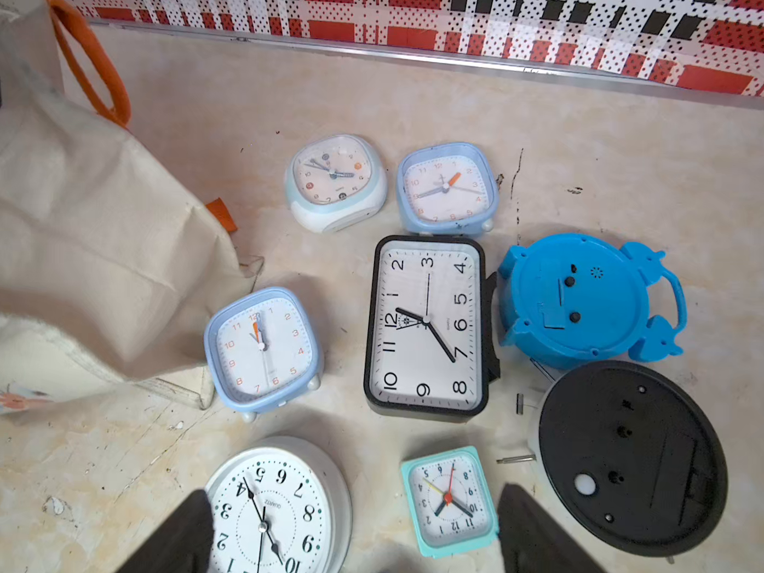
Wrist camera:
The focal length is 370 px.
Determine whether the small teal clock at (444, 481) is positioned to the right of the gripper in the frame. Write 1 for yes and 0 for no. 1
How far left or right should I steer the arm to line up with the light-blue square alarm clock at (262, 344), in cm? Count right as positive. -7.6
Forward gap along the tool axis between gripper tips and the light-blue square alarm clock at (262, 344), in cm? 20.7
